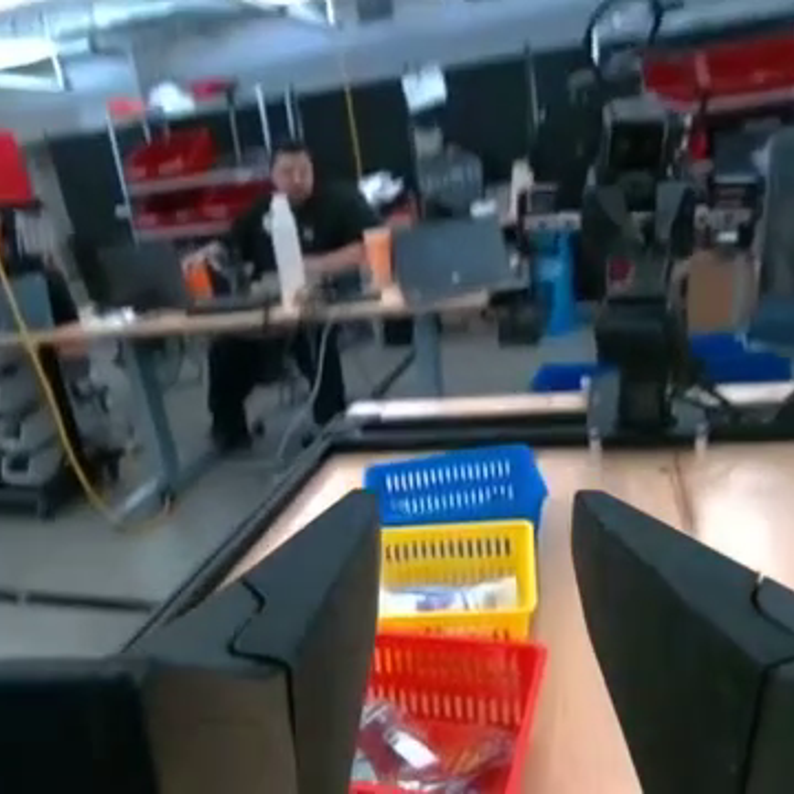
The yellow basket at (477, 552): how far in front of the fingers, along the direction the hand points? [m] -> 0.377 m
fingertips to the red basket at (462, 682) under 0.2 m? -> no
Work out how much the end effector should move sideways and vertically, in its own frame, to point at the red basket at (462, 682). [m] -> 0.016 m right / 0.240 m down
